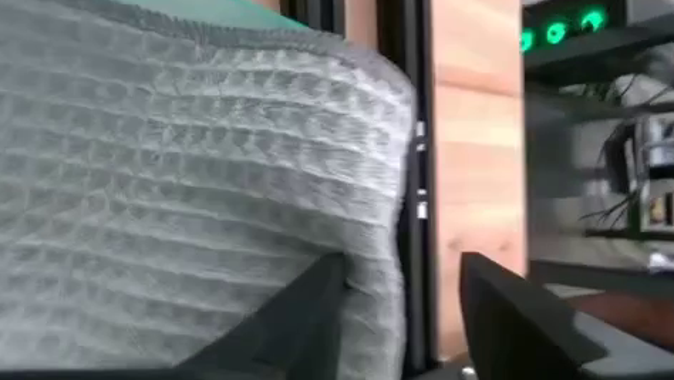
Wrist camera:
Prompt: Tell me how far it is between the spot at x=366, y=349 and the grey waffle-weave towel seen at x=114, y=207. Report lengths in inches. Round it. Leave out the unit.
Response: 3

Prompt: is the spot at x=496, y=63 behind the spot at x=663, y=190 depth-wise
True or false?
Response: false

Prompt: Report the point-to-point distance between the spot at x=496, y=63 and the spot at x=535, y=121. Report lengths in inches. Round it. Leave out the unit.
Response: 54

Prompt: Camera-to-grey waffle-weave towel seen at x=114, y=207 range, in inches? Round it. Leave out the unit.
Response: 6

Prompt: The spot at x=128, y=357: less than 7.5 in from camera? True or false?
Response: true

